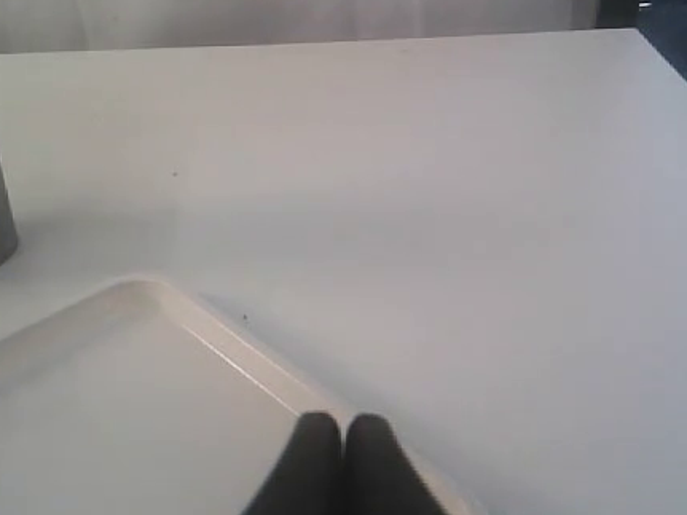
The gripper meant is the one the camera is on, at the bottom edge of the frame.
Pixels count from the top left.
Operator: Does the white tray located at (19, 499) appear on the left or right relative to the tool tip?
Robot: Left.
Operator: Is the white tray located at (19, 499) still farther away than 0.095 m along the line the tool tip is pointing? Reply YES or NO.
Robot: YES.
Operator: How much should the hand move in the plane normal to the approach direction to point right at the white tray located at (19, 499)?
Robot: Left: 0.122 m and down: 0.115 m.
